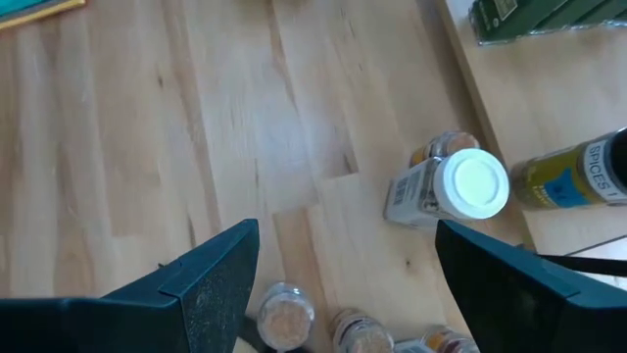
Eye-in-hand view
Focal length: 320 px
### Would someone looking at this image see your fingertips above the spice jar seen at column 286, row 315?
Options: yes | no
yes

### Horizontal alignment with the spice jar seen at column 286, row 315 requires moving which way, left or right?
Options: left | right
left

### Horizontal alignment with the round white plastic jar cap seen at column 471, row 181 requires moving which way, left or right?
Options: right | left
right

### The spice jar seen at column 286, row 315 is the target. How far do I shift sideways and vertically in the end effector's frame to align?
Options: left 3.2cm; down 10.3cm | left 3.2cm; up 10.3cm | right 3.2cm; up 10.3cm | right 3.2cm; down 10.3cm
left 3.2cm; down 10.3cm

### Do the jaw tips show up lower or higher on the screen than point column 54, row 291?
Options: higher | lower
higher

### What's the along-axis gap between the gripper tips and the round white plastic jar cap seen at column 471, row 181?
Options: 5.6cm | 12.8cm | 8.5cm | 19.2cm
8.5cm

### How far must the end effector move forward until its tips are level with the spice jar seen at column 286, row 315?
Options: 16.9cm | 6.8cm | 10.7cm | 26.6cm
6.8cm

